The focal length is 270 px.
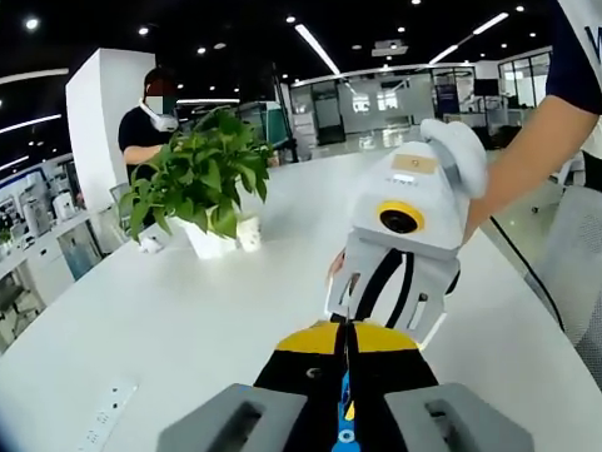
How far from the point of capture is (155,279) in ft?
1.919

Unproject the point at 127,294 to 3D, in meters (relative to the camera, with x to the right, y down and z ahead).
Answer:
(-0.437, 0.175, 0.538)

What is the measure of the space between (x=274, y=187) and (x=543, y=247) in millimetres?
1088

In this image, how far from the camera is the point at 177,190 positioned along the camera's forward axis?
20.37 inches

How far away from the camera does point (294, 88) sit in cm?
484.5

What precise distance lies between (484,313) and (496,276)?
0.297 ft

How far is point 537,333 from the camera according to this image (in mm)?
206

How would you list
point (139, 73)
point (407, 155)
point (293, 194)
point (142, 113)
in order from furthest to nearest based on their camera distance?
1. point (139, 73)
2. point (142, 113)
3. point (293, 194)
4. point (407, 155)

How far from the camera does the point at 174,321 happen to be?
42.5 cm

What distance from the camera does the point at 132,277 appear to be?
621mm

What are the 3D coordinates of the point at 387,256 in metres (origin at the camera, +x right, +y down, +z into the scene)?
(0.062, 0.022, 0.184)

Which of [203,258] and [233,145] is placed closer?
[233,145]

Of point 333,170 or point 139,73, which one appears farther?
point 139,73

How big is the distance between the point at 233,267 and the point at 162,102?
118.7cm

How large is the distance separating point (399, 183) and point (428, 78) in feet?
18.607

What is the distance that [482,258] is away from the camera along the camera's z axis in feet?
1.253

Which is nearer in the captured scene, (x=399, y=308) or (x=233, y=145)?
(x=399, y=308)

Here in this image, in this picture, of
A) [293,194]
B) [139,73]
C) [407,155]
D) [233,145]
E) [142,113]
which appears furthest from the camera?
[139,73]

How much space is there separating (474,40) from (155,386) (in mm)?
6051

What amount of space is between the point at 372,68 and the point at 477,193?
18.232 ft

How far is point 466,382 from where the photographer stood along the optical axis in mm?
203

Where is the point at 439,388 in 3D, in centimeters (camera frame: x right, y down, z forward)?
(3.4, 4.5, 5.3)

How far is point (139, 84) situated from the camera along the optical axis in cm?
258.5
